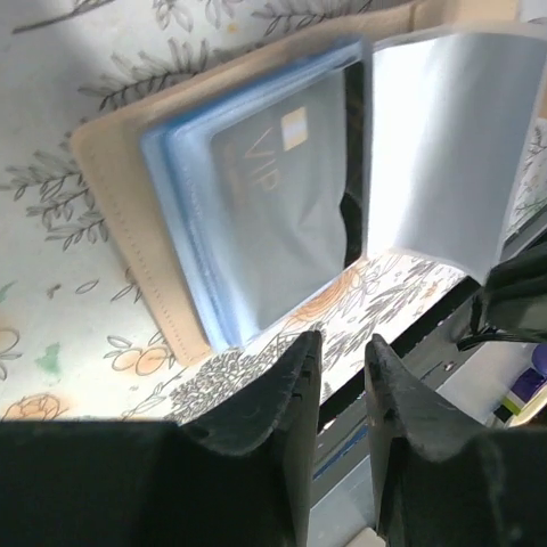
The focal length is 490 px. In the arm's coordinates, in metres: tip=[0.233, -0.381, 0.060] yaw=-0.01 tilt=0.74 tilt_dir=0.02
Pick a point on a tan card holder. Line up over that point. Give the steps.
Tan card holder: at (122, 188)
Where the gripper would land: (267, 272)
Gap right in the picture ≈ -0.030 m
Gap up in the picture ≈ 0.047 m
Picture right, in the arm's axes = (cos(yaw), sin(yaw)) = (cos(-0.01), sin(-0.01)) = (1.000, -0.010)
Picture up, in the arm's axes = (-sin(yaw), cos(yaw)) = (0.010, 1.000)
Move = gap right × picture right + gap up × picture up = -0.030 × (1.000, -0.010) + 0.047 × (0.010, 1.000) = (-0.030, 0.047) m
Target = tip + move = (0.233, -0.381) + (-0.030, 0.047) = (0.203, -0.334) m
Distance to move = √((-0.030)² + 0.047²) = 0.056 m
Lined up before moving (within 0.02 m)? 0.056 ≥ 0.02, so no
